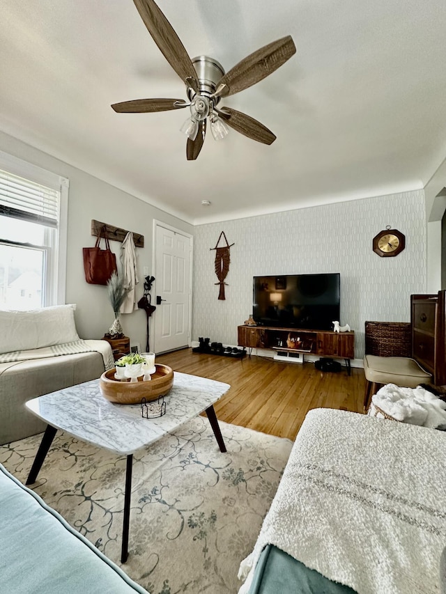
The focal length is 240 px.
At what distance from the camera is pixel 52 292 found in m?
2.67

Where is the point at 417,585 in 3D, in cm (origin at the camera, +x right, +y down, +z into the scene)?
(33, 49, 40)

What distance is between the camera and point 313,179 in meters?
3.20

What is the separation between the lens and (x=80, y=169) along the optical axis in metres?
2.90

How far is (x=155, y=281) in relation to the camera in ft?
13.1

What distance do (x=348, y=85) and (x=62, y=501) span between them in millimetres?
3117

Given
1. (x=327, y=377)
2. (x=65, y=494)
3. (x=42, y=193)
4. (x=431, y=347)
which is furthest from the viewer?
(x=327, y=377)

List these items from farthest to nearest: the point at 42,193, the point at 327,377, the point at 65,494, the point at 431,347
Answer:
the point at 327,377 → the point at 42,193 → the point at 431,347 → the point at 65,494

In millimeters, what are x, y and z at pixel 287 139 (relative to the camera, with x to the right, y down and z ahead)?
(640, -1564, 2389)

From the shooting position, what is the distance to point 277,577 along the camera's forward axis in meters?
0.43

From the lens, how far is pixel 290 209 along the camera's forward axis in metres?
4.06

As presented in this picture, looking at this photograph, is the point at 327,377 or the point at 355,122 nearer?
the point at 355,122

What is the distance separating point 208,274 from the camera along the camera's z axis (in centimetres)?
477

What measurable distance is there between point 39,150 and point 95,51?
1459mm

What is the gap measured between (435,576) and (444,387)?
4.59 ft

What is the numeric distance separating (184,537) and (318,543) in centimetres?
82

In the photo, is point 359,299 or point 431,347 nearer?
point 431,347

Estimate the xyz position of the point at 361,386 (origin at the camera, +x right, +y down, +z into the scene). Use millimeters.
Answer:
(1595, 1029, 2773)

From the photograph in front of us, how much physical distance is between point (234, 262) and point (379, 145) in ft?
8.68

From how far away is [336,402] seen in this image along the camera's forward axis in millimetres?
2338

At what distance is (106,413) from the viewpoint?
3.93 feet

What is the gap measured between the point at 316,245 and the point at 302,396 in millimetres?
2419

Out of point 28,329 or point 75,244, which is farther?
point 75,244
